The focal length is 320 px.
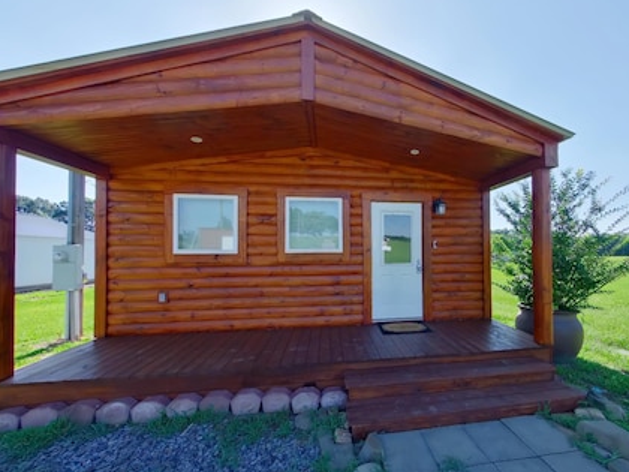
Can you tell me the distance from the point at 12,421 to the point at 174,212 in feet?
8.98

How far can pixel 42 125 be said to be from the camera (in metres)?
3.36

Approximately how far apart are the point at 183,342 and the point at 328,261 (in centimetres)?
220

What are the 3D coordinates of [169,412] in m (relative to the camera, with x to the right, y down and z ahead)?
(-1.24, 1.59, 2.96)

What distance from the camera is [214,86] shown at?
123 inches

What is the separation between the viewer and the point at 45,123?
3.32 meters

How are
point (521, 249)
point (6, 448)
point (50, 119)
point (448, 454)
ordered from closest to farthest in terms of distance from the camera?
point (448, 454)
point (6, 448)
point (50, 119)
point (521, 249)

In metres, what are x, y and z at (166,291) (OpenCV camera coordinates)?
(-2.04, 0.81, 4.84)

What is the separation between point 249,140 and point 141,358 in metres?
2.87

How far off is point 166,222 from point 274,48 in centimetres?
291

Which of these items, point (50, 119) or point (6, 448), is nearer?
point (6, 448)

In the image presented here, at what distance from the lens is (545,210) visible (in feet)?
11.0

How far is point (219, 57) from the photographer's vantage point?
10.2 feet

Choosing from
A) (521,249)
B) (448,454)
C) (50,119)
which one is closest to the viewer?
(448,454)

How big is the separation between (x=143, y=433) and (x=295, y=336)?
1933 millimetres

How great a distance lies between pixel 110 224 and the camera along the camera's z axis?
487 cm

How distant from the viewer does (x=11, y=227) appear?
132 inches

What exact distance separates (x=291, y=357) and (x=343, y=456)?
4.37ft

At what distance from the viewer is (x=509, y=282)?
4537 mm

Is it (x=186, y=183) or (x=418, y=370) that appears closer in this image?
(x=418, y=370)

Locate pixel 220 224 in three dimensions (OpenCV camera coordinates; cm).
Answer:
(-131, -16, 492)

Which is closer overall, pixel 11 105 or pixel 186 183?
pixel 11 105

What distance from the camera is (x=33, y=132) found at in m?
3.57
